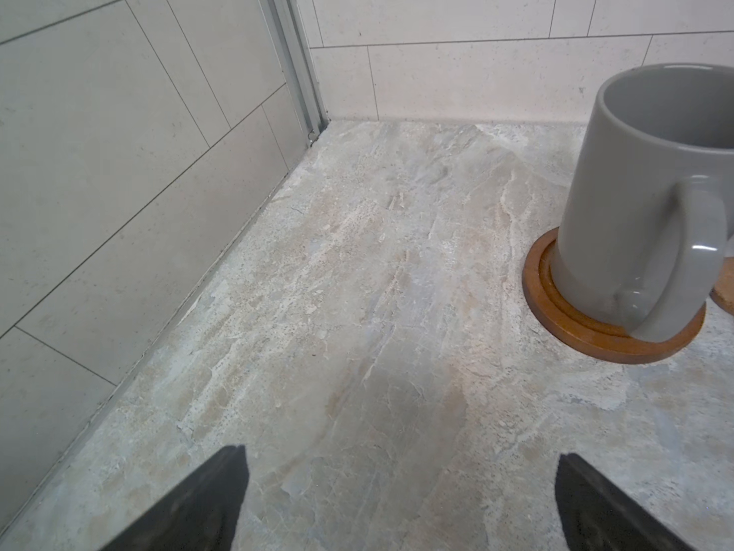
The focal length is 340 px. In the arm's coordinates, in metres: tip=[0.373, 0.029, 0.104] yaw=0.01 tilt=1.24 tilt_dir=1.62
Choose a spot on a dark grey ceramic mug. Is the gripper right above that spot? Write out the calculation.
Dark grey ceramic mug: at (650, 267)
Where the gripper would land: (429, 519)
Error right in the picture ≈ 0.119 m
Error up in the picture ≈ 0.085 m
Picture right, in the arm's axes = (cos(yaw), sin(yaw)) = (cos(0.01), sin(0.01)) = (1.000, 0.010)
Picture up, in the arm's axes = (-sin(yaw), cos(yaw)) = (-0.010, 1.000)
Move = error right × picture right + error up × picture up = 0.119 × (1.000, 0.010) + 0.085 × (-0.010, 1.000) = (0.118, 0.086) m
Goal = tip + move = (0.373, 0.029) + (0.118, 0.086) = (0.491, 0.115) m
Length of the move = √(0.118² + 0.086²) = 0.146 m
Lined up (within 0.02 m)? 0.146 ≥ 0.02, so no
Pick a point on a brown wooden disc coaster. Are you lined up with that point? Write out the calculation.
Brown wooden disc coaster: at (604, 341)
Where the gripper would land: (429, 519)
Error right in the picture ≈ 0.111 m
Error up in the picture ≈ 0.080 m
Picture right, in the arm's axes = (cos(yaw), sin(yaw)) = (cos(0.01), sin(0.01)) = (1.000, 0.010)
Picture up, in the arm's axes = (-sin(yaw), cos(yaw)) = (-0.010, 1.000)
Move = error right × picture right + error up × picture up = 0.111 × (1.000, 0.010) + 0.080 × (-0.010, 1.000) = (0.110, 0.081) m
Goal = tip + move = (0.373, 0.029) + (0.110, 0.081) = (0.483, 0.110) m
Length of the move = √(0.110² + 0.081²) = 0.137 m
Lined up (within 0.02 m)? 0.137 ≥ 0.02, so no
